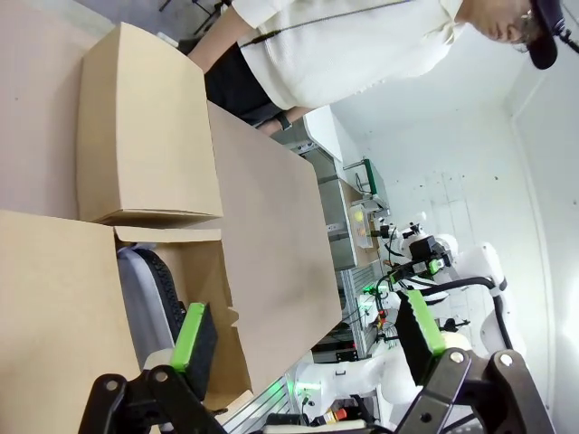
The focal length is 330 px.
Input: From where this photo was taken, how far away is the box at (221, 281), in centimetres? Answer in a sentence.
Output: From the viewpoint of this photo, the box at (221, 281) is 44.5 centimetres away.
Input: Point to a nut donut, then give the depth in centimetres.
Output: I don't see any nut donut in this image.
